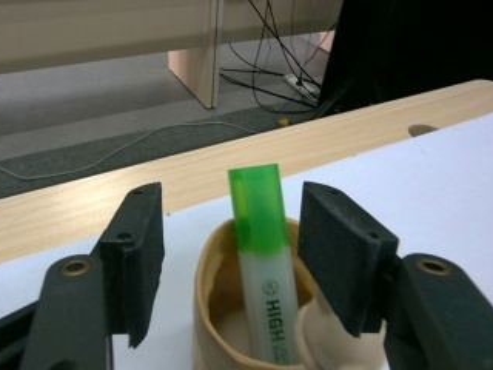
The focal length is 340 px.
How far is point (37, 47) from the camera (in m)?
1.324
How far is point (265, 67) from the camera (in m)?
2.170
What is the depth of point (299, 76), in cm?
200.6
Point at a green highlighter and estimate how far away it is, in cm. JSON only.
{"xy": [261, 253], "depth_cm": 15.2}
